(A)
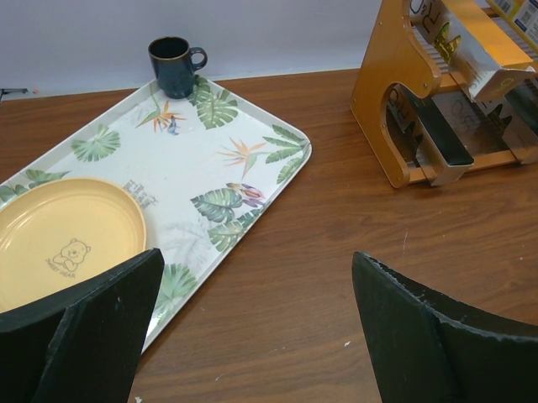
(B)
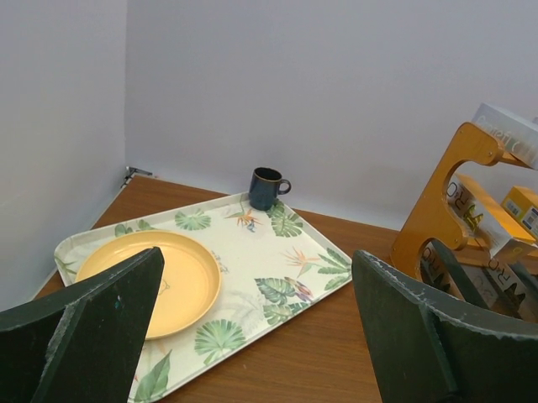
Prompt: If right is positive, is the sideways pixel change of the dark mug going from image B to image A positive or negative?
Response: negative

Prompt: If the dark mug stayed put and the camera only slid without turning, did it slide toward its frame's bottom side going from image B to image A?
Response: yes

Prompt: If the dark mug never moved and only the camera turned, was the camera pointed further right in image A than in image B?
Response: yes

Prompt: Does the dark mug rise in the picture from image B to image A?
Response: yes

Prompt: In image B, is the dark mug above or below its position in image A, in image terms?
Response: below

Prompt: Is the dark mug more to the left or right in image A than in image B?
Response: left

